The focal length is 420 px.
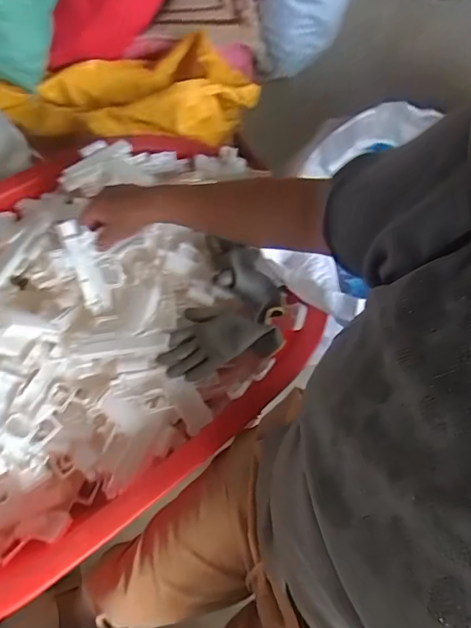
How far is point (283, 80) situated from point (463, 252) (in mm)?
1686

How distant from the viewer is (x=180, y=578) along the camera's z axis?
1.679 ft

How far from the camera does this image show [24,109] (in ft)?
2.844

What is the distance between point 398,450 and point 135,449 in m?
0.445

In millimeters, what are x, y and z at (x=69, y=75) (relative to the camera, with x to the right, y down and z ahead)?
(-337, -480, 866)

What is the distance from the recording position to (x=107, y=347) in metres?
0.598

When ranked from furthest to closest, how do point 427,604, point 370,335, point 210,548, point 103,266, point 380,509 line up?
point 103,266 → point 210,548 → point 370,335 → point 380,509 → point 427,604

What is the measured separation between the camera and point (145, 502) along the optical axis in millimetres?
514

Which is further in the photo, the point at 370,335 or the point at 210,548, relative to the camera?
the point at 210,548

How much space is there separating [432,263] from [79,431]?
0.545m

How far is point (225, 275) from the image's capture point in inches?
25.48

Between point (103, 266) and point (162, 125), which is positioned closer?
point (103, 266)

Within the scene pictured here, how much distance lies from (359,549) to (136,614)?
0.397 m

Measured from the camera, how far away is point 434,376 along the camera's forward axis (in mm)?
239

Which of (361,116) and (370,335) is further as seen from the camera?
(361,116)

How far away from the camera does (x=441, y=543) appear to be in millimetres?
219

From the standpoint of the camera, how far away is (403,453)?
246mm

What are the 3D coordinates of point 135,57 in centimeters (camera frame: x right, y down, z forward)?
(-22.7, -57.0, 96.8)

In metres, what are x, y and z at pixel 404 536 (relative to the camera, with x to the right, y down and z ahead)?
(0.097, 0.129, 0.239)

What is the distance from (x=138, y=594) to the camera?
0.503 m

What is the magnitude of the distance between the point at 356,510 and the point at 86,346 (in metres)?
0.453

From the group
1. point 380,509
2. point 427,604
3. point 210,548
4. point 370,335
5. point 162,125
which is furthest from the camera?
point 162,125

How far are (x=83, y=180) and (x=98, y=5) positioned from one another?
408 mm
